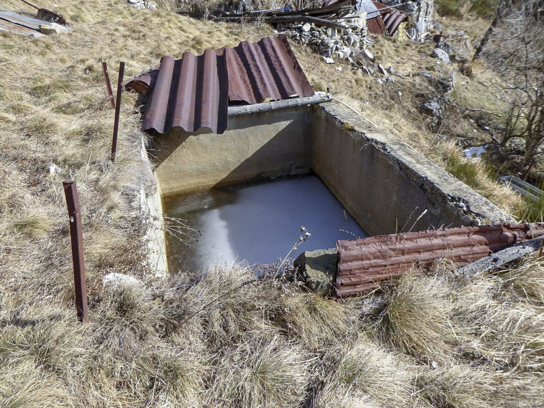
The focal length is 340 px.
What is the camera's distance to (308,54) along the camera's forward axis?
9.90 metres

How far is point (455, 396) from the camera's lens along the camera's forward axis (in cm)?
188

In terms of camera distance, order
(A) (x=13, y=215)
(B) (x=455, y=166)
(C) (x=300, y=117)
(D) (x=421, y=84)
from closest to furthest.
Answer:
(A) (x=13, y=215) < (B) (x=455, y=166) < (C) (x=300, y=117) < (D) (x=421, y=84)

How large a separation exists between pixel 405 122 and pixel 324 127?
9.25 ft

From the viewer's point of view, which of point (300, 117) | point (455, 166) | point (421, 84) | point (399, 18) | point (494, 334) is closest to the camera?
point (494, 334)

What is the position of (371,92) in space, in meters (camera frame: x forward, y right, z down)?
(9.54, 2.82, -3.18)

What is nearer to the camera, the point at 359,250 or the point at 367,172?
the point at 359,250

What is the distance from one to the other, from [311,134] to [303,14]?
6651 mm

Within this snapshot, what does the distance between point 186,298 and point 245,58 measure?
16.6ft

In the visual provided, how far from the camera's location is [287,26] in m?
10.7

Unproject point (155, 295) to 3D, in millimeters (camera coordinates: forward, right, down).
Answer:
(2457, -852, 666)

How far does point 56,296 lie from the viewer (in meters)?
2.29

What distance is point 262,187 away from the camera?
19.4 ft

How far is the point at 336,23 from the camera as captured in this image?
1009 cm

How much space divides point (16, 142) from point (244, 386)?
4027mm

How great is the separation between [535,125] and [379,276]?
7.34 m

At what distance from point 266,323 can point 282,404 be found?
0.54 meters

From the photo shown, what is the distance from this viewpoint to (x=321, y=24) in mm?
10188

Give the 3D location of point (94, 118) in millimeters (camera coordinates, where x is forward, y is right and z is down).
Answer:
(4766, -2514, -1212)

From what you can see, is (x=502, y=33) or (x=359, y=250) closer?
(x=359, y=250)

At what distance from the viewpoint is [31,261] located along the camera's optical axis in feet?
8.34

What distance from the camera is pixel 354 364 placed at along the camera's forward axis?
2039 millimetres

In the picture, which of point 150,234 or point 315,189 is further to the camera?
point 315,189
